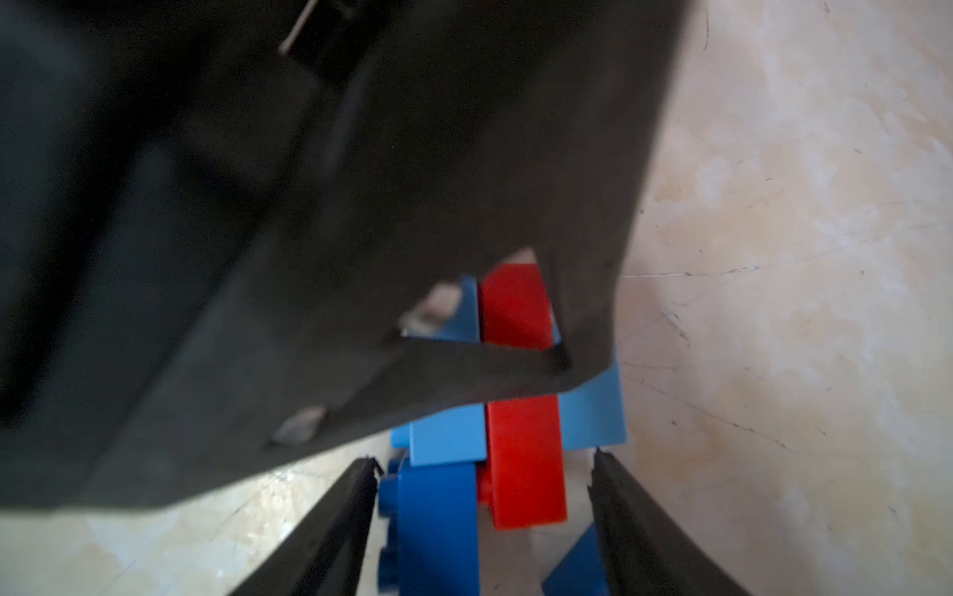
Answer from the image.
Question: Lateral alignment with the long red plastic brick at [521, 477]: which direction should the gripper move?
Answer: right

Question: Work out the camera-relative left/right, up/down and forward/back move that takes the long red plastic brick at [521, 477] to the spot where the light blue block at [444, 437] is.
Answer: left 0.020 m / up 0.010 m / back 0.001 m

